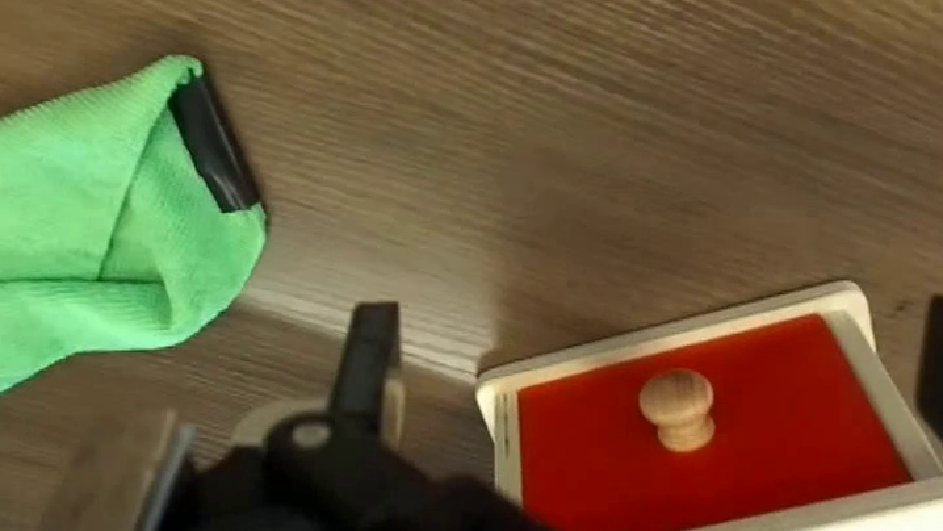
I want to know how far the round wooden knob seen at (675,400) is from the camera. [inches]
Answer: The round wooden knob seen at (675,400) sits about 11.9 in away.
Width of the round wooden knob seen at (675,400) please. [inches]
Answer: I'd put it at 0.8 in.
